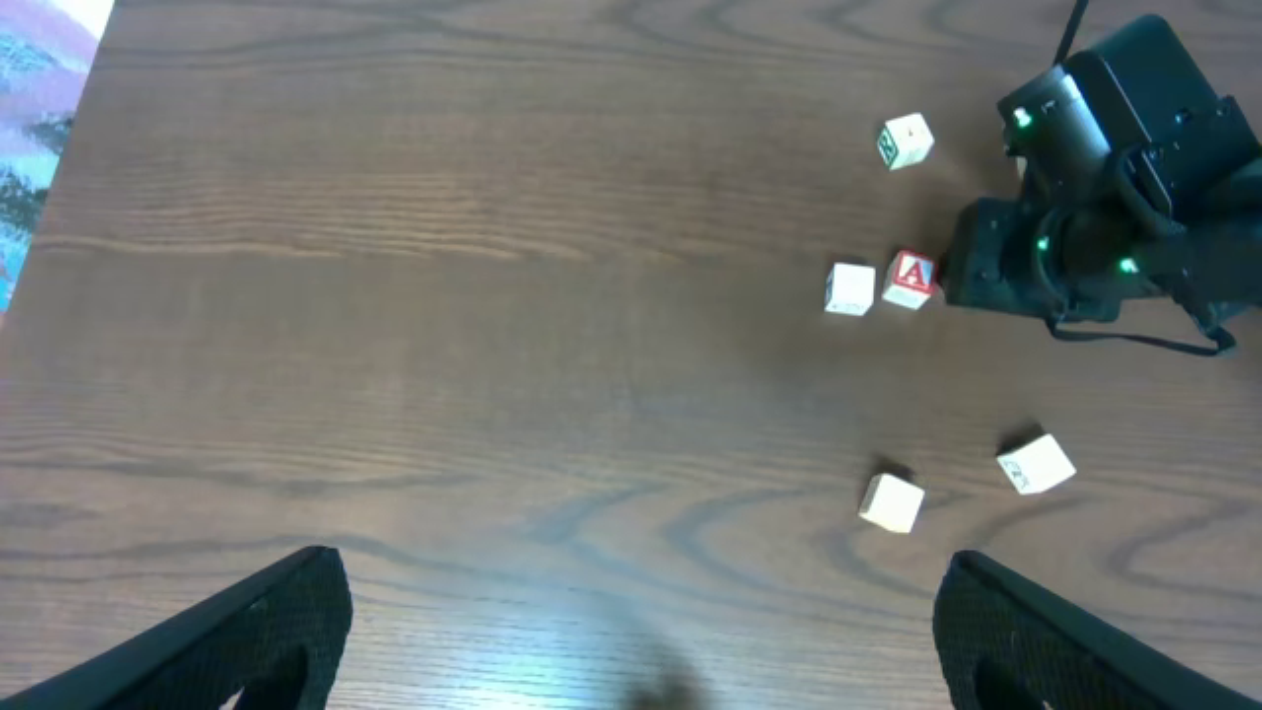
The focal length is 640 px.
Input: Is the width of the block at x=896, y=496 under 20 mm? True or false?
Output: false
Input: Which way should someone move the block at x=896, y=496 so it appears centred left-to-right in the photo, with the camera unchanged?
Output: left
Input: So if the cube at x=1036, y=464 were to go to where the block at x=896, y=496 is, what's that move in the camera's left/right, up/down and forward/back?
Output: left: 97 mm; down: 21 mm; back: 0 mm
